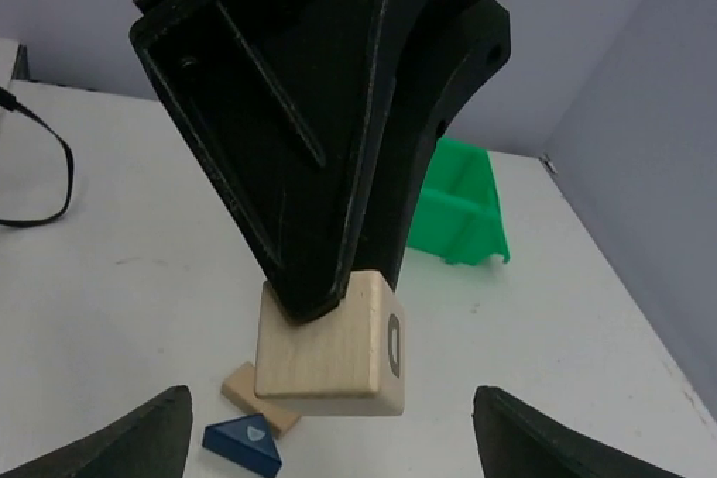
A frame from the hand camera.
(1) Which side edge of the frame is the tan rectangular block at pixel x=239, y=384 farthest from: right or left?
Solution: Right.
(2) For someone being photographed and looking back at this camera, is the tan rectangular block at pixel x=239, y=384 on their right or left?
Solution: Right.
